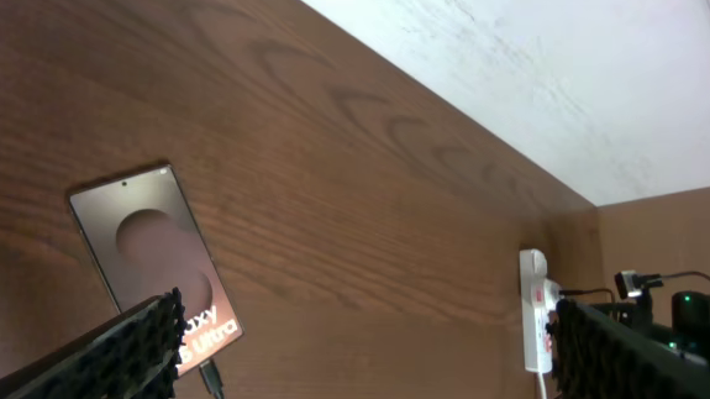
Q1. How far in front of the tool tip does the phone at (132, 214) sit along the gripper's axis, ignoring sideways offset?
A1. 200 mm

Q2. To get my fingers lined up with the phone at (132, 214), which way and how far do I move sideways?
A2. 194 mm left

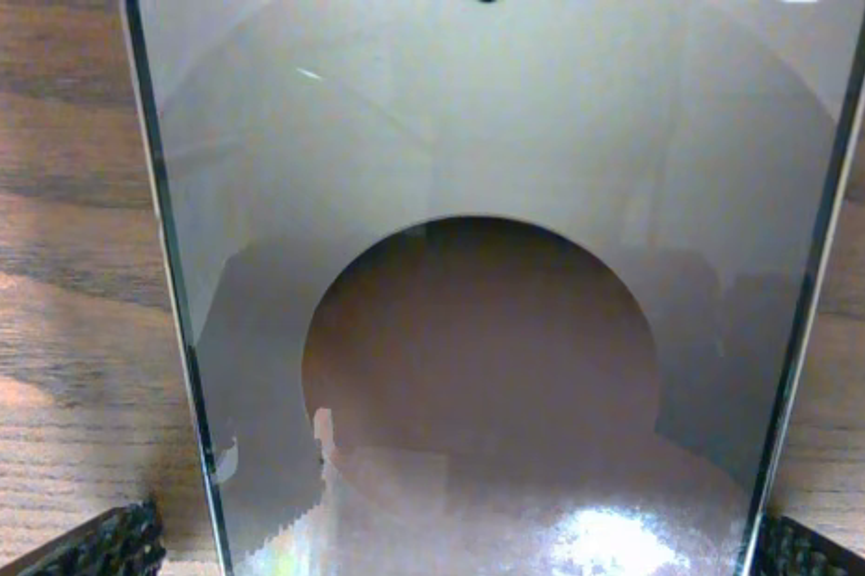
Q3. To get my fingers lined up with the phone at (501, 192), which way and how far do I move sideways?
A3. 5 mm right

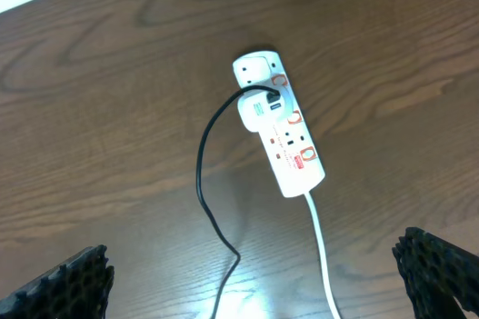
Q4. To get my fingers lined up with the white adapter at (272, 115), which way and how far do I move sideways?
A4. 37 mm right

